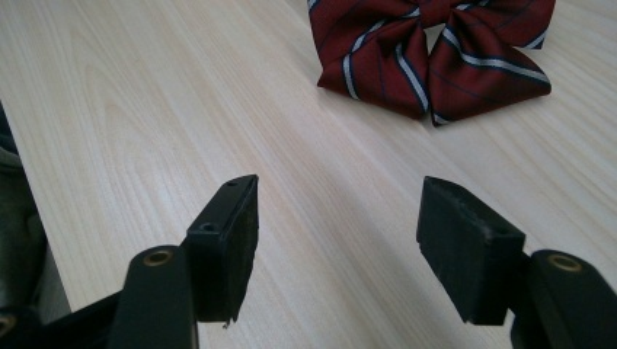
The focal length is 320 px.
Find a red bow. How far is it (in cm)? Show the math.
Position in the image: (475, 76)
Edges: (322, 63), (533, 63)
Size in the image = 533 - 322 = 211 px
True size ≈ 11.4 cm
Depth = focal length * true size / size in the image = 320 * 11.4 / 211 = 17.3 cm
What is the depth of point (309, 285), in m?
0.17
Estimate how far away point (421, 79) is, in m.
0.17
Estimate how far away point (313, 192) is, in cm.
18.2
